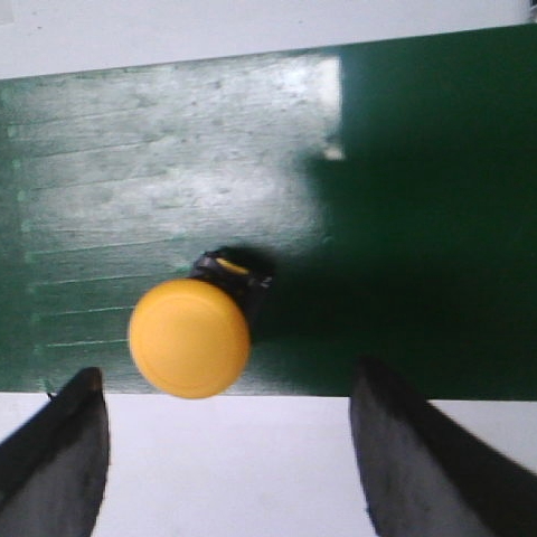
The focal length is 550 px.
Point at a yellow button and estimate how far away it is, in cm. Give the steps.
Location: (188, 338)
Edges: (130, 323), (248, 353)
Apparent span = √((248 − 130)² + (353 − 323)²) = 122 px
Physical span ≈ 4.2 cm
Distance = focal length × physical span ÷ apparent span = 550 × 4.2 ÷ 122 = 18.9 cm
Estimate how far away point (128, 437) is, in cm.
33.8
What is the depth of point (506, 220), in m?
0.21
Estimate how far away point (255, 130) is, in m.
0.23
